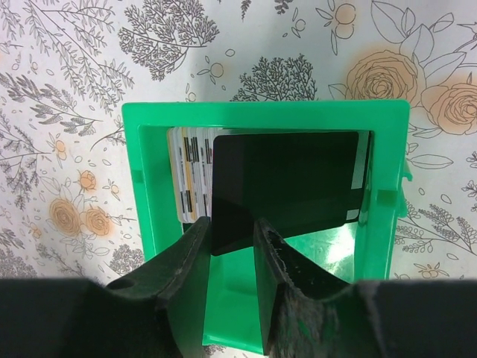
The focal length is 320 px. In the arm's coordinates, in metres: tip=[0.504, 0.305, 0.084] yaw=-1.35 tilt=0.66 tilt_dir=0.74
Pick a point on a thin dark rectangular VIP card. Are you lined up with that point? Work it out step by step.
Thin dark rectangular VIP card: pixel (289, 175)
Spot straight below the gripper: (232, 222)
Gap right in the picture: about 0.022 m
Gap up in the picture: about 0.022 m
Picture right, in the arm's axes = (cos(yaw), sin(yaw)) = (cos(-1.35), sin(-1.35)) = (0.219, -0.976)
Picture up, in the arm's axes = (-sin(yaw), cos(yaw)) = (0.976, 0.219)
Move = gap right * picture right + gap up * picture up = 0.022 * (0.219, -0.976) + 0.022 * (0.976, 0.219) = (0.026, -0.017) m
New position = tip + move = (0.504, 0.305) + (0.026, -0.017) = (0.530, 0.288) m
Distance to move = sqrt(0.026^2 + (-0.017)^2) = 0.031 m
Lined up (within 0.02 m)? 0.031 >= 0.02, so no
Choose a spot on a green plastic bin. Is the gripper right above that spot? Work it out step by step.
Green plastic bin: pixel (329, 246)
Spot straight below the gripper: (232, 222)
Gap right in the picture: about 0.038 m
Gap up in the picture: about -0.044 m
Picture right, in the arm's axes = (cos(yaw), sin(yaw)) = (cos(-1.35), sin(-1.35)) = (0.219, -0.976)
Picture up, in the arm's axes = (-sin(yaw), cos(yaw)) = (0.976, 0.219)
Move = gap right * picture right + gap up * picture up = 0.038 * (0.219, -0.976) + (-0.044) * (0.976, 0.219) = (-0.035, -0.047) m
New position = tip + move = (0.504, 0.305) + (-0.035, -0.047) = (0.469, 0.258) m
Distance to move = sqrt((-0.035)^2 + (-0.047)^2) = 0.059 m
Lined up (within 0.02 m)? 0.059 >= 0.02, so no
